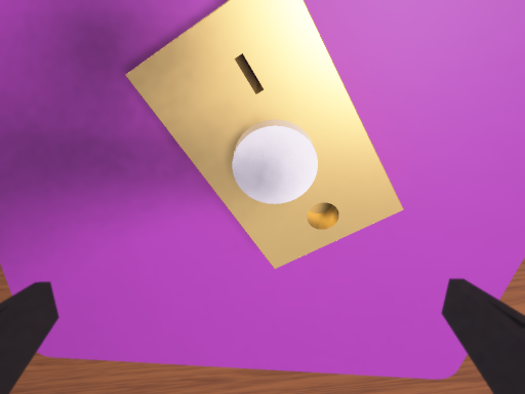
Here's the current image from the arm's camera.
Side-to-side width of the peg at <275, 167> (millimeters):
45
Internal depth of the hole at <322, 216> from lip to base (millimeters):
19
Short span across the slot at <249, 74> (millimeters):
5
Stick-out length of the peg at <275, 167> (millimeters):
10
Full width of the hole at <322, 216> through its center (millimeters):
19
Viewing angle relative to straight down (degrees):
30
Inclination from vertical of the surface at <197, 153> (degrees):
90
